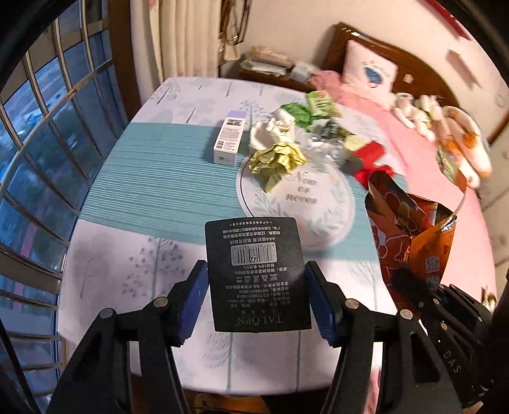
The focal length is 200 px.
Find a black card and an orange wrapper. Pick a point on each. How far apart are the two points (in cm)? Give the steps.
Black card: at (258, 286), depth ≈ 10.1 cm
Orange wrapper: at (412, 229), depth ≈ 11.1 cm
Difference across the image ≈ 11.9 cm
Depth difference = 11.1 - 10.1 = 1.0 cm
Distance = √(difference across the image² + depth difference²) = √(11.9² + 1.0²) = 11.9 cm
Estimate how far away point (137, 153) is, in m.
0.289
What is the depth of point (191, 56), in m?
0.542
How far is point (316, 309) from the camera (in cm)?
8.9
